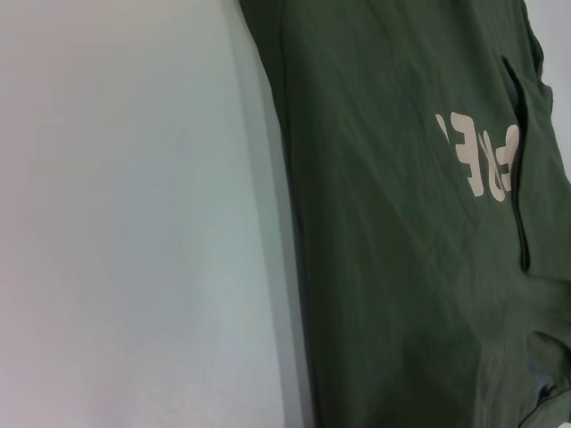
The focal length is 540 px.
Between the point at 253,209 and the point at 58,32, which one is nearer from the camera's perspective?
the point at 58,32

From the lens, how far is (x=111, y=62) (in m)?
0.155

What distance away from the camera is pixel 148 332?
0.150 meters

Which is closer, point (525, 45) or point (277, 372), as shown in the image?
point (277, 372)

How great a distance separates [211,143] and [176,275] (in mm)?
48

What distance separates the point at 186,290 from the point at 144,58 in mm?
71

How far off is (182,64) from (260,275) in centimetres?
7.5

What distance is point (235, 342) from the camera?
17.3cm

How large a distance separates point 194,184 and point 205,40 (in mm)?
53

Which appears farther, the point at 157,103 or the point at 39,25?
the point at 157,103

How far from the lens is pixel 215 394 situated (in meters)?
0.163

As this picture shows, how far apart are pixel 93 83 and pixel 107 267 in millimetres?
51

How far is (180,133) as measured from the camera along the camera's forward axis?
0.172 metres

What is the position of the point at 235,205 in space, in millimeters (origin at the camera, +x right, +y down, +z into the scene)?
(-15, -4, 185)

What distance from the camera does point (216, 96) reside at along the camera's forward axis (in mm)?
188

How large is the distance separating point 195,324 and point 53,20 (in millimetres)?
92

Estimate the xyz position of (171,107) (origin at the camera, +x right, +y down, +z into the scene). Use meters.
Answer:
(-0.034, -0.035, 0.171)

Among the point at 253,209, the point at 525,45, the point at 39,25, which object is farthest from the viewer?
the point at 525,45

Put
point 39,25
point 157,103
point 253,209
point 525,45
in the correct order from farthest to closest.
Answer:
point 525,45, point 253,209, point 157,103, point 39,25

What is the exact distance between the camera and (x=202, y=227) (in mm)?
172

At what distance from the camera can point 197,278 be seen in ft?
0.545

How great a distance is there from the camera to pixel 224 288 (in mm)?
174

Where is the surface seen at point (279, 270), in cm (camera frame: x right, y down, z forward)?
(0.0, 1.9, 19.6)
